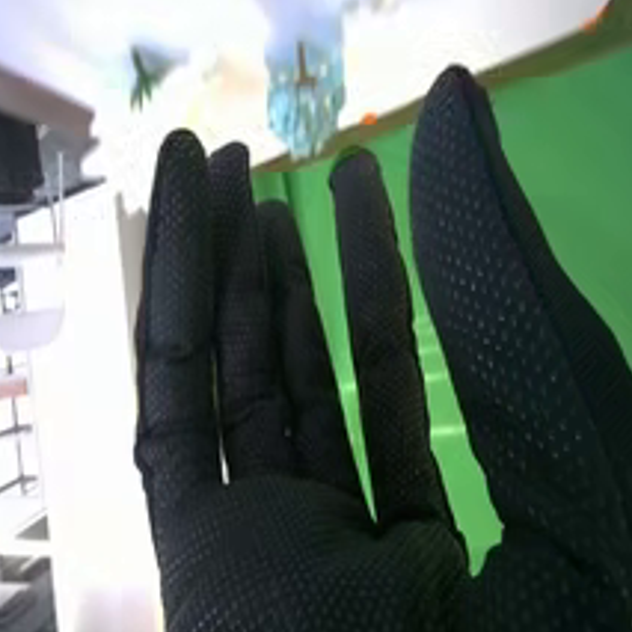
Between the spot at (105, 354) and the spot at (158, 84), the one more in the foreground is the spot at (158, 84).
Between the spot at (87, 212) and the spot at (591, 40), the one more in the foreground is the spot at (591, 40).
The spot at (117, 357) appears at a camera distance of two hundred sixty centimetres.
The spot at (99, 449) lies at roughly two hundred sixty-four centimetres from the camera.
